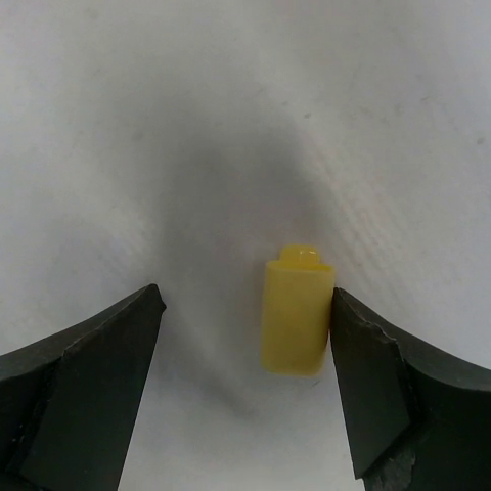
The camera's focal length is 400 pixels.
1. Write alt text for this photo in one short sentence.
A small yellow piece between two black gripper fingers over a pale grey surface.
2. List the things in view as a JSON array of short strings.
["small yellow block-like object", "left black gripper finger", "right black gripper finger", "pale grey surface"]
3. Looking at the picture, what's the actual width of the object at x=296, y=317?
about 24 mm
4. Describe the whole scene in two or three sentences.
A small yellow block-like object with a narrower nub at its top sits between two dark gripper fingers, right beside the tip of the right one. The background is a plain, pale grey surface with faint marks and a soft shadow across it.
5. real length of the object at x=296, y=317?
about 46 mm
